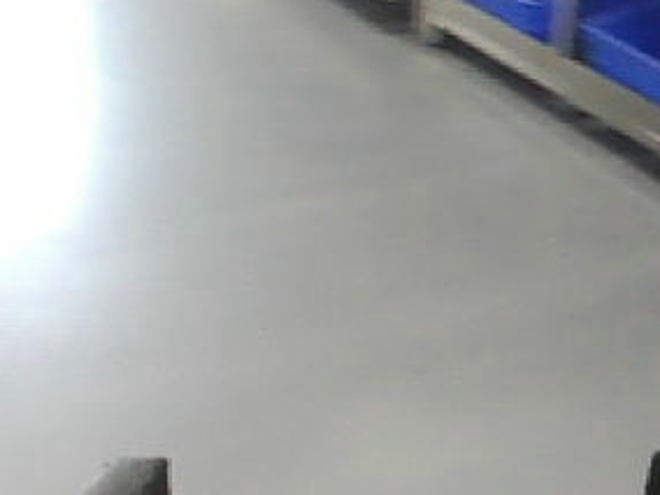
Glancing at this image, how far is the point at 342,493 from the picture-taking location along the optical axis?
1599 mm

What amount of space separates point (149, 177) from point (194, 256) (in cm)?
37.2

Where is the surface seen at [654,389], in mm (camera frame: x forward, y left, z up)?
(1873, -538, -236)

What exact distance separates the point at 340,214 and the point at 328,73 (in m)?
0.89

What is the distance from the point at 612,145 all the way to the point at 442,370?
116.6 centimetres

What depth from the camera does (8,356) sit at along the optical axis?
1.87m

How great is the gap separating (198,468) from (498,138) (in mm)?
1462

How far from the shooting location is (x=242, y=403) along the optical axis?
1779mm

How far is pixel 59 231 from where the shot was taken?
89.17 inches

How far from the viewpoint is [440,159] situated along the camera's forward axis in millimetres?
2695

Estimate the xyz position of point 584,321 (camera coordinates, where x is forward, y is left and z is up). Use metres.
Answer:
(2.051, -0.461, -0.135)

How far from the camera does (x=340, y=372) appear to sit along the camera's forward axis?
186.9 cm

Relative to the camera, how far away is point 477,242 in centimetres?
231.5

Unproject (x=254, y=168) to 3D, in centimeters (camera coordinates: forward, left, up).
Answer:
(258.0, 16.8, 17.7)

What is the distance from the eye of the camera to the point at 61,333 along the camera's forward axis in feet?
6.36

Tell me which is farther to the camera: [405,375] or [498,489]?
[405,375]

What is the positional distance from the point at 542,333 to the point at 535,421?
0.27 m

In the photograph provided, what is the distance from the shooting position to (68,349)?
1.90 m

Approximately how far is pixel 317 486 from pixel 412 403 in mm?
259
